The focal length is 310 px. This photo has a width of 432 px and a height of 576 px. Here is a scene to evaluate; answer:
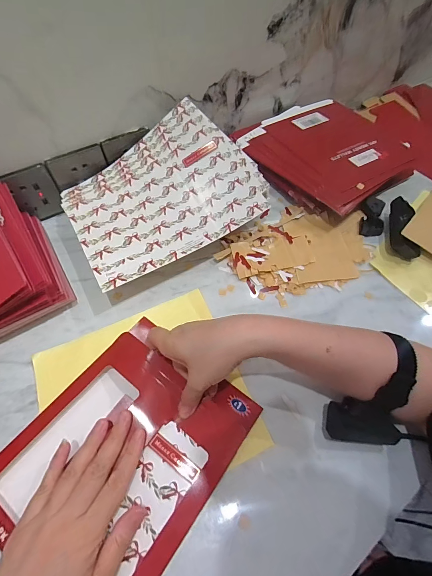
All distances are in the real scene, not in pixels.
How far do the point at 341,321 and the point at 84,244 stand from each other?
0.37 m

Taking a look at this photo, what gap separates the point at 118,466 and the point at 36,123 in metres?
0.43

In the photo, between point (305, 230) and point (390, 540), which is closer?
point (305, 230)

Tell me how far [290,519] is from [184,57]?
24.32 inches

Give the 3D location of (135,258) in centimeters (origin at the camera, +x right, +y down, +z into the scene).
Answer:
(-10.7, -4.3, 42.2)

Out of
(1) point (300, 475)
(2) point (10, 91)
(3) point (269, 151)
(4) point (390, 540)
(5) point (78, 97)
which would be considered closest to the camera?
(1) point (300, 475)

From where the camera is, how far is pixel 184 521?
1.017 ft

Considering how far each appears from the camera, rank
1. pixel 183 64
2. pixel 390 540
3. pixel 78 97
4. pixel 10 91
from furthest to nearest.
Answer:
1. pixel 390 540
2. pixel 183 64
3. pixel 78 97
4. pixel 10 91

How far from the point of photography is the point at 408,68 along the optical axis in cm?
77.7

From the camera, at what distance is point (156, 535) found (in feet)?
0.99

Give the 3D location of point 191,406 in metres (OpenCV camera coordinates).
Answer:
(-0.025, 0.126, 0.349)

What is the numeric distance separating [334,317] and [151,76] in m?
0.45

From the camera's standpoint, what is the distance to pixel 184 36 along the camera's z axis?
440 millimetres

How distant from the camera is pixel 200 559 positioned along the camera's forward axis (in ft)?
0.99

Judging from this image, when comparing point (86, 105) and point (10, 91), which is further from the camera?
point (86, 105)

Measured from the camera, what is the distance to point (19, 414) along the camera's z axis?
0.37 metres

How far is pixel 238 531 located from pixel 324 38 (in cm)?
79.5

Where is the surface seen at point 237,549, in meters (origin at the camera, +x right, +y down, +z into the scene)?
(0.022, 0.238, 0.305)

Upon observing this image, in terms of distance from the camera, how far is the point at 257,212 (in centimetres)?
43.8

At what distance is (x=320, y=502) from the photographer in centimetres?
31.9

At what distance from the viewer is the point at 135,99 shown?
18.03 inches

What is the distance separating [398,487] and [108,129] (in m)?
0.59

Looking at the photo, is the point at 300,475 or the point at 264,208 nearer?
the point at 300,475
